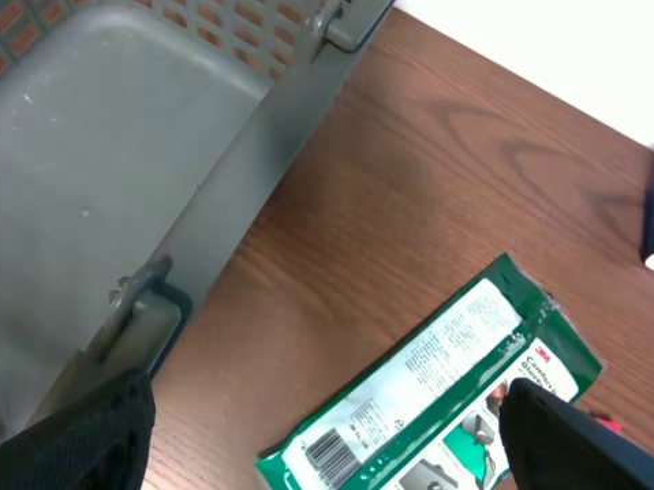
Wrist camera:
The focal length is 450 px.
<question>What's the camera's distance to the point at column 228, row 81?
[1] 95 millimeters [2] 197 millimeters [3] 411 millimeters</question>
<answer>3</answer>
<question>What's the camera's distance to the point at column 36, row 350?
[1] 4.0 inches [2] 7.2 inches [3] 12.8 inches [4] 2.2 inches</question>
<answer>3</answer>
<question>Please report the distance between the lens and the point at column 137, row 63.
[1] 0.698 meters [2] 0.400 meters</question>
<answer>2</answer>
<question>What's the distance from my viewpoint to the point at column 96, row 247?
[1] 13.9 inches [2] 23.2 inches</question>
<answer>1</answer>
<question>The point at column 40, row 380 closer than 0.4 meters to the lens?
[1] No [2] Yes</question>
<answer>2</answer>
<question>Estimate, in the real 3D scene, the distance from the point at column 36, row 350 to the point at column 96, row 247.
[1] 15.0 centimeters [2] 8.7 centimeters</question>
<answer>2</answer>
